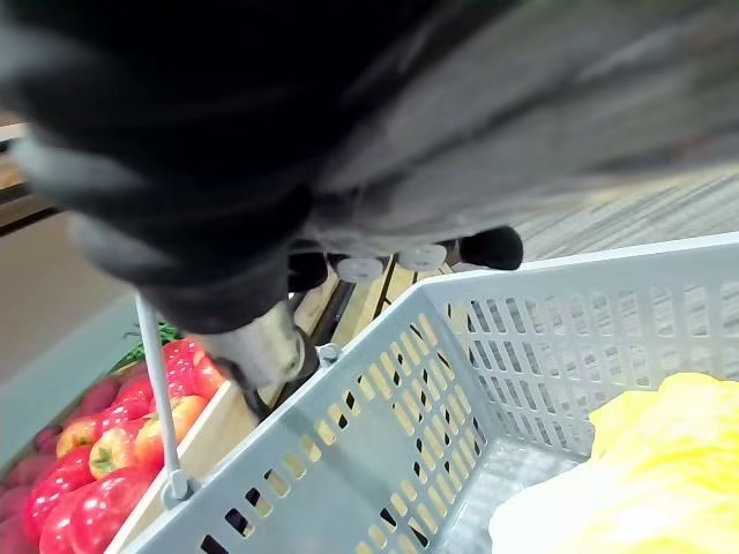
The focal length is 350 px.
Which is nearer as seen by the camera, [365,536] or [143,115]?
[143,115]

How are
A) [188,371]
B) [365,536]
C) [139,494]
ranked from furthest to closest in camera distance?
[188,371] > [139,494] > [365,536]

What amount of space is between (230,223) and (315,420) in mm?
191

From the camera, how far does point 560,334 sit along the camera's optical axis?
0.244 meters

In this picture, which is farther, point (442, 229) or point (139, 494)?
point (139, 494)

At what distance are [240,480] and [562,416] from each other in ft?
0.793

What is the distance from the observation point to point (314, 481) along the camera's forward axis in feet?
0.725

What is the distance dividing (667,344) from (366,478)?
0.204 metres

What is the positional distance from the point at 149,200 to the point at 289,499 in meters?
0.209

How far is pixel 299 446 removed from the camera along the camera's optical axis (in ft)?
0.713

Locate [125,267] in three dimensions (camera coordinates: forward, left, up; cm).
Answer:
(6.9, 4.6, 0.4)

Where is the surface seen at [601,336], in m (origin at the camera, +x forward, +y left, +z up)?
(0.226, -0.156, -0.030)

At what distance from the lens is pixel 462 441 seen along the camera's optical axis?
311 millimetres

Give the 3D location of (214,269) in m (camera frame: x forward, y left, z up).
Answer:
(0.064, 0.026, 0.004)

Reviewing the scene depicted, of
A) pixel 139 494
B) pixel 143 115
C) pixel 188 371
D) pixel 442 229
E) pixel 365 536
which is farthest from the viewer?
pixel 188 371

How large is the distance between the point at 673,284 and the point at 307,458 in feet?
0.762

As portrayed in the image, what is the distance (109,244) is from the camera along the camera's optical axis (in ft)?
0.215

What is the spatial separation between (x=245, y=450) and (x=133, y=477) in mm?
272

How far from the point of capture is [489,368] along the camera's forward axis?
303mm

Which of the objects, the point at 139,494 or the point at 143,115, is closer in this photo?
the point at 143,115

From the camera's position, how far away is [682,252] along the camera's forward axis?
0.620 feet

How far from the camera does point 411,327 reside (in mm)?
286

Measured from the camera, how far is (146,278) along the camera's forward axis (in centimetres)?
6.9
